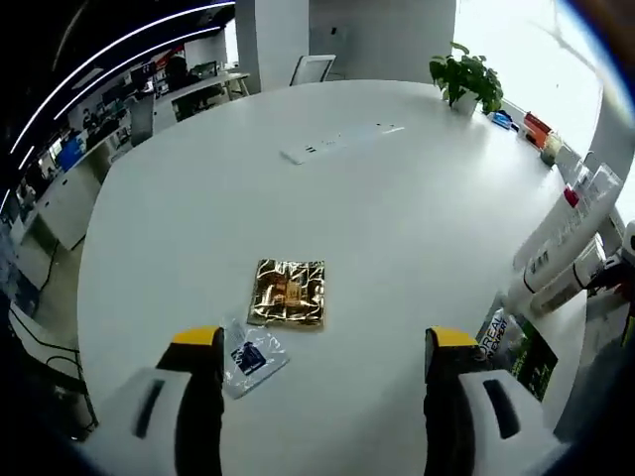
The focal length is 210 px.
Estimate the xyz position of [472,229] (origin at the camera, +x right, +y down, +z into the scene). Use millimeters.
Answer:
(198, -10, 223)

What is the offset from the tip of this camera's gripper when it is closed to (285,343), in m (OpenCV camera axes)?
(-0.026, 0.035, 0.026)

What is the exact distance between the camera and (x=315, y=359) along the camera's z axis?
14.2 cm

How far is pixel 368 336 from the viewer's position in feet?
0.502

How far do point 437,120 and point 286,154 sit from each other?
49.7 cm

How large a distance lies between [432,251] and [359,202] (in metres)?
0.103

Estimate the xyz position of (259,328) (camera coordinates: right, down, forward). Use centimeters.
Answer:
(-5.2, 7.6, 15.7)

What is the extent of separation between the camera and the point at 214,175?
0.298m

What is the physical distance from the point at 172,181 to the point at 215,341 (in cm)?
34.2

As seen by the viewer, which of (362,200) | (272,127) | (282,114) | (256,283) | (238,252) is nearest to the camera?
(256,283)

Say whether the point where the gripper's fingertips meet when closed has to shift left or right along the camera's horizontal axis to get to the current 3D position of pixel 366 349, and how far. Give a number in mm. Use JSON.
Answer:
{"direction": "right", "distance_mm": 38}

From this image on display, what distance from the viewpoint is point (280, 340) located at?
15.1cm

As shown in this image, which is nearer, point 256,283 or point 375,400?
point 375,400

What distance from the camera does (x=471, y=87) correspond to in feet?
1.672

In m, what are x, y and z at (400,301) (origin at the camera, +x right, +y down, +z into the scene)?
(0.070, 0.058, 0.171)

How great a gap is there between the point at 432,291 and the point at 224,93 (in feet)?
11.202

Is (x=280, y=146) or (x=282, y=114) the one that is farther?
(x=282, y=114)

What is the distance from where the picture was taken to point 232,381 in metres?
0.127

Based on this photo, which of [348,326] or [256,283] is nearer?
[348,326]

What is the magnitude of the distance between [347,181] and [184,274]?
0.233 meters

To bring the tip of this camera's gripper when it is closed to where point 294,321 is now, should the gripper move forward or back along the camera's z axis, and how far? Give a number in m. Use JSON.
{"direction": "forward", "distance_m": 0.036}

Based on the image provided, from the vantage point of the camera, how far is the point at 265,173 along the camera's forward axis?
0.292m

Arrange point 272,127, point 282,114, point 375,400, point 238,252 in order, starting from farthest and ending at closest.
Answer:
point 282,114 → point 272,127 → point 238,252 → point 375,400

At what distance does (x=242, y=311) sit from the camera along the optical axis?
16.6 centimetres

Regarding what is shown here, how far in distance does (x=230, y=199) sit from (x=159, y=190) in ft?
0.568

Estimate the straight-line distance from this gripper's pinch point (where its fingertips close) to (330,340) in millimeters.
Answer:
43

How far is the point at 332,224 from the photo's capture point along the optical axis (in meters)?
0.227
